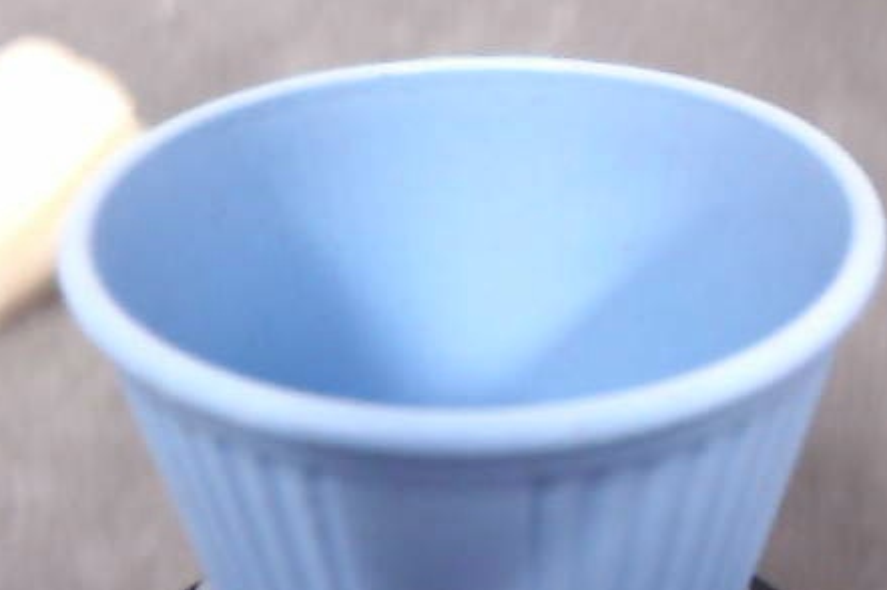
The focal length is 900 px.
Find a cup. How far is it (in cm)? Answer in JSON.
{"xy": [470, 336], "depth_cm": 13.1}
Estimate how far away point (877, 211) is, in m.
0.080
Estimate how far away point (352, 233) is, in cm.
12.1
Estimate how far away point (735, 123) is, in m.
0.101
